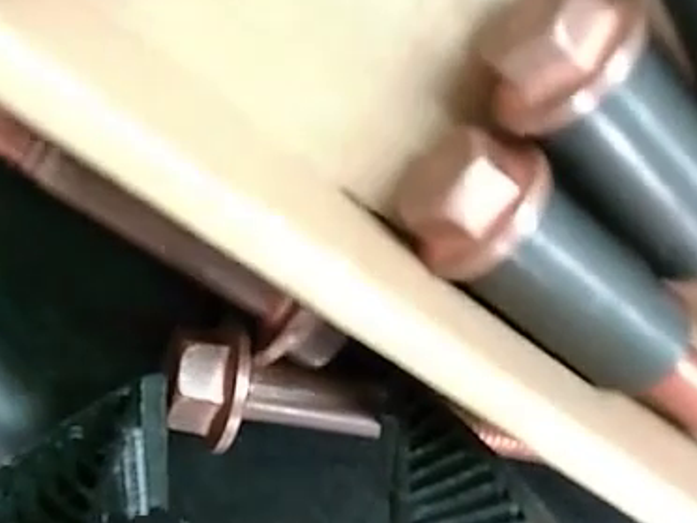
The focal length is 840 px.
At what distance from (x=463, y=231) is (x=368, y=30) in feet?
0.10

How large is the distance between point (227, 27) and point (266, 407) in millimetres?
55

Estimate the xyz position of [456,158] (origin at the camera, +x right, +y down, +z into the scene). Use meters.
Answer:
(0.014, -0.014, 0.115)

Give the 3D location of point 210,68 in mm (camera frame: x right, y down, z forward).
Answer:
(-19, -27, 117)

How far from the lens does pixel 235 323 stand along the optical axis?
0.418ft

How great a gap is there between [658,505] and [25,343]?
0.09m

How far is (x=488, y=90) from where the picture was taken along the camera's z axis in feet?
0.41

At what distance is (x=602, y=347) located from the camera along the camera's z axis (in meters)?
0.12

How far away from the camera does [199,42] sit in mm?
115

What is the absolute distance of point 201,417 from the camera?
120 millimetres

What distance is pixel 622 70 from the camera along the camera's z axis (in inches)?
4.36

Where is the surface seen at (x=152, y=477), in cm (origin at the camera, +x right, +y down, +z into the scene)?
(-2.8, 3.1, 11.6)

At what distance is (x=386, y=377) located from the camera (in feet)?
0.44

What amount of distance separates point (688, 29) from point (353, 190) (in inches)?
1.89

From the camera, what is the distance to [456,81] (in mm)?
124

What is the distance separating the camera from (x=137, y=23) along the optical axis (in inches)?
4.43

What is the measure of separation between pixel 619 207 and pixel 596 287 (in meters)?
0.01

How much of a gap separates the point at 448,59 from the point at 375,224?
0.082ft
